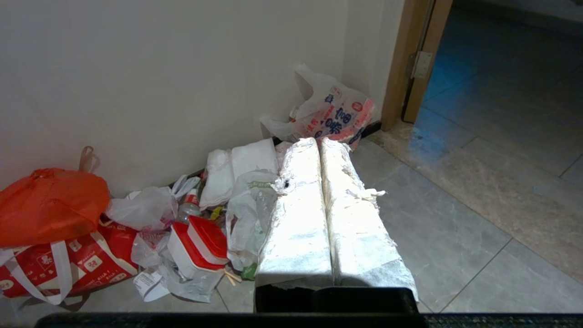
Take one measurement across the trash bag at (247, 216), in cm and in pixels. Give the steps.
Actual size ~ 25.9 cm
Edge pixels: (234, 268), (260, 171)
Apparent size = sqrt((260 - 234)**2 + (268 - 171)**2) = 100 px
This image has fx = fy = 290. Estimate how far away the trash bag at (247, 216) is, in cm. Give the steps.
Distance from the camera = focal length * actual size / apparent size = 290 * 25.9 / 100 = 75.1 cm
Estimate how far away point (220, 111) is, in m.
0.97
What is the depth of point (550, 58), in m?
1.86
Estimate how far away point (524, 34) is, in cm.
216.1
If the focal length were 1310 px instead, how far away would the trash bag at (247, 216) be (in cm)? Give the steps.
Distance from the camera = focal length * actual size / apparent size = 1310 * 25.9 / 100 = 339.3 cm
